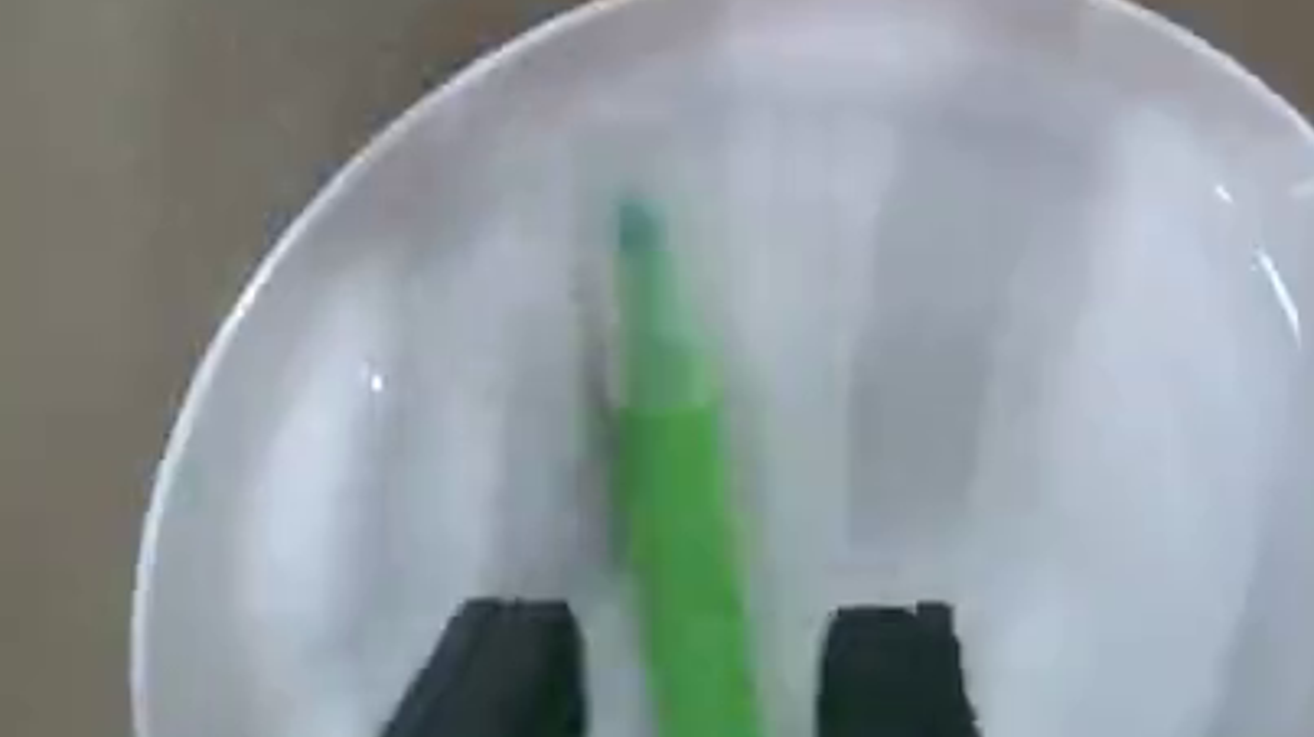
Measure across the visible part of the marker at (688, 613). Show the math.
True size ≈ 1.5 cm
Endpoints: (641, 620), (747, 605)
Apparent size = sqrt((747 - 641)^2 + (620 - 605)^2) = 107 px
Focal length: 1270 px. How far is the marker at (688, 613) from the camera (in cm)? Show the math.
Depth = focal length * true size / apparent size = 1270 * 1.5 / 107 = 17.8 cm
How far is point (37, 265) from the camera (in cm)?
16.1
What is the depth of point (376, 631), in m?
0.17
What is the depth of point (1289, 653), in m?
0.19
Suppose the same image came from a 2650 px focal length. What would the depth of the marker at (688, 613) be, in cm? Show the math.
Depth = focal length * true size / apparent size = 2650 * 1.5 / 107 = 37.1 cm
